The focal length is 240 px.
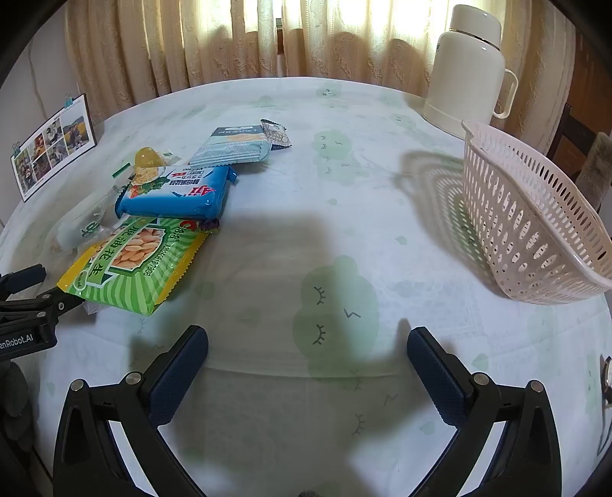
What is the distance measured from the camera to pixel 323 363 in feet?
0.342

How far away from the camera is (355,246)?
0.476 feet

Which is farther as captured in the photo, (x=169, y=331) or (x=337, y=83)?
(x=337, y=83)

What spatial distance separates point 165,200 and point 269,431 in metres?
0.149

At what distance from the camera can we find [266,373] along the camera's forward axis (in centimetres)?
10.1

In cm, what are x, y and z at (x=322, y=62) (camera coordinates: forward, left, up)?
(56.6, -4.8, 63.5)

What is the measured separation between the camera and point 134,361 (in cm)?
9.7

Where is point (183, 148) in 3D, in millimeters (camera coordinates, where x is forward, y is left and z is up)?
(232, 148, 132)

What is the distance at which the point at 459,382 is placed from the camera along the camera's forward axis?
61 mm

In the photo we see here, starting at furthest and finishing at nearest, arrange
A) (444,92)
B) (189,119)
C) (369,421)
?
(189,119), (444,92), (369,421)

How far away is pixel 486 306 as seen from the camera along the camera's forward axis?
0.119m

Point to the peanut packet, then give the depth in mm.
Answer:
(134, 260), 108 mm

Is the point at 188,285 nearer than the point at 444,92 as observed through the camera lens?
Yes

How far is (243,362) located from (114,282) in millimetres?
84

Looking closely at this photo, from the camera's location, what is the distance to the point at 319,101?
1.042 feet

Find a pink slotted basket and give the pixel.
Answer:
(536,213)

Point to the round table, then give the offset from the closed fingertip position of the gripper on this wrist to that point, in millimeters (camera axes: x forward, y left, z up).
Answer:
(306, 244), offset (16, 2, 45)

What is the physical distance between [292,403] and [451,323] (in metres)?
0.096

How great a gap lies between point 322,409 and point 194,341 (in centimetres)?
6.6

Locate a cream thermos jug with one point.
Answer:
[466,64]

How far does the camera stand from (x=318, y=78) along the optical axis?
341 mm
